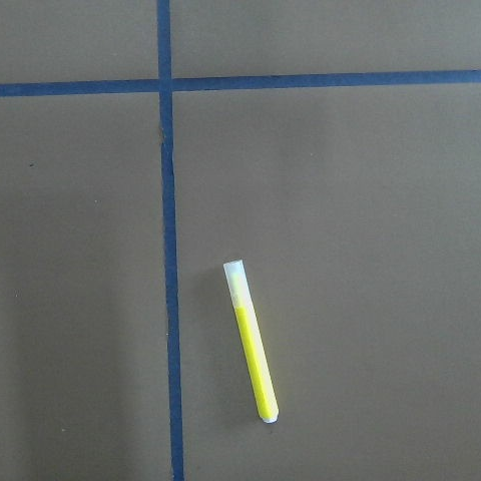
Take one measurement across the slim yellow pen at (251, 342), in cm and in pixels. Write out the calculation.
Physical size ~ 13.0 cm
Edge pixels: (233, 262), (270, 422)
Apparent size = sqrt((270 - 233)**2 + (422 - 262)**2) = 164 px
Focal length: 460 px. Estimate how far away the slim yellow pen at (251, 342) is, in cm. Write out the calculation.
Distance from the camera = focal length * physical size / apparent size = 460 * 13.0 / 164 = 36.5 cm
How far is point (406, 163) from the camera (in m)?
0.372
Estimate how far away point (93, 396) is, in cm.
37.8
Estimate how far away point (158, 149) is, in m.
0.371
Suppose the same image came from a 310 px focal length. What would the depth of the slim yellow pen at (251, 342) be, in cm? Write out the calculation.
Distance from the camera = focal length * physical size / apparent size = 310 * 13.0 / 164 = 24.6 cm
